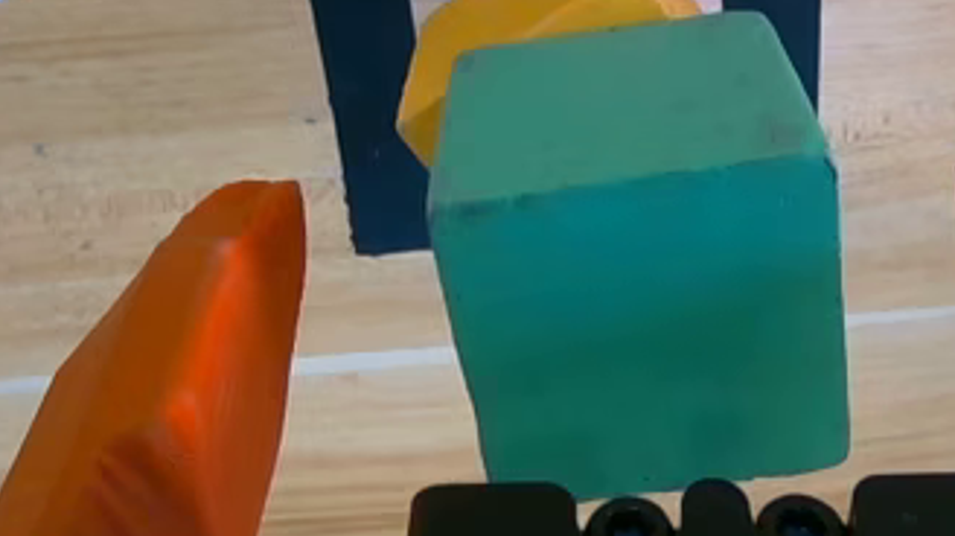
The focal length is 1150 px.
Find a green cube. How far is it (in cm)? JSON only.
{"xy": [636, 187], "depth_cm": 11.3}
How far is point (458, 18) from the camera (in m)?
0.163
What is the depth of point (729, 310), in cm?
11.8
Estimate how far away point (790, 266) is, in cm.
11.7
